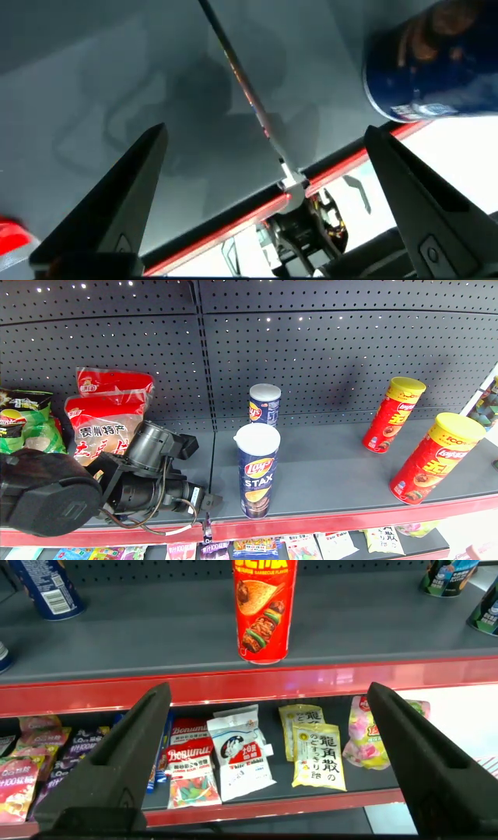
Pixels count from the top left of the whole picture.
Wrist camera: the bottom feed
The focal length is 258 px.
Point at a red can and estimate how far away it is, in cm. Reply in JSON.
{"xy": [265, 607], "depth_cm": 26.0}
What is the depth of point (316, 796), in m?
0.628
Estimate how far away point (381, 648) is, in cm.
34.3
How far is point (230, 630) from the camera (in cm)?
38.3
